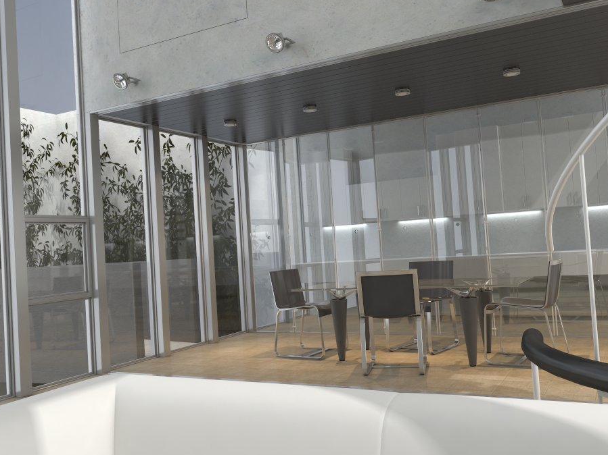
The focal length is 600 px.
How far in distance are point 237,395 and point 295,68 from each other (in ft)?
11.8

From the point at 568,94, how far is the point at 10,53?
567 cm

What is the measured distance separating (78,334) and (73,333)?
0.22 feet

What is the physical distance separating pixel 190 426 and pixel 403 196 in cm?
577

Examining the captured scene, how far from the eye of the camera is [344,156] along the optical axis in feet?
25.8

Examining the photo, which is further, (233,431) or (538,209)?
(538,209)

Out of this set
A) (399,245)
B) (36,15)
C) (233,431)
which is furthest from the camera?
(399,245)

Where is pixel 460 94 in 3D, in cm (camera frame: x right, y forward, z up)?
(168, 639, 142)

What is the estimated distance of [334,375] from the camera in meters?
5.39

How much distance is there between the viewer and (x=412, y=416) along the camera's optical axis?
66.8 inches

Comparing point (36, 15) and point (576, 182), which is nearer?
point (36, 15)

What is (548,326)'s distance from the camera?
16.8 ft

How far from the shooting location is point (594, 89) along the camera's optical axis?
21.1 feet

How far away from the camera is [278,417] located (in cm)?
188

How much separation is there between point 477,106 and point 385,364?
3278 millimetres

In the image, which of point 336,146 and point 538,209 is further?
point 336,146

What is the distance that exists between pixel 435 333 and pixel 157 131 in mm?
4134

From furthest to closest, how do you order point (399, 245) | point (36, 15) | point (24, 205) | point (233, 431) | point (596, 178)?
point (399, 245) → point (596, 178) → point (36, 15) → point (24, 205) → point (233, 431)

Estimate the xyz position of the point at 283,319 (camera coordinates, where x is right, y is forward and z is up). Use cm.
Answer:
(-28, 829, -127)

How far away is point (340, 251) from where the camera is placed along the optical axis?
25.9 ft

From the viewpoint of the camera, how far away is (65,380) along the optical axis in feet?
19.3

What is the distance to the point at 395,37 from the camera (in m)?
4.61

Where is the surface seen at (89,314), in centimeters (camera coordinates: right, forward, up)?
(-219, 618, -89)
